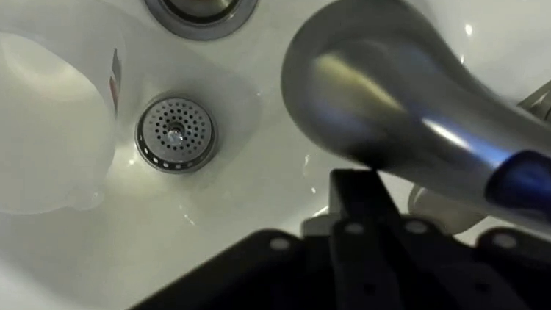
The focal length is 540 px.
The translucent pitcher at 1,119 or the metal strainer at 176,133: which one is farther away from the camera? The metal strainer
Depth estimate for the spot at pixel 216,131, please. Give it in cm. Roughly 56.6cm
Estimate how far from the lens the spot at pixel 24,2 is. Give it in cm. Roughly 42.2cm
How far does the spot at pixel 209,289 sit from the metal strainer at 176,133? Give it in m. Roughly 0.457m
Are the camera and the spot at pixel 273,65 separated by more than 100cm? Nope
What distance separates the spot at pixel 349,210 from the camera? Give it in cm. Roughly 14.1cm
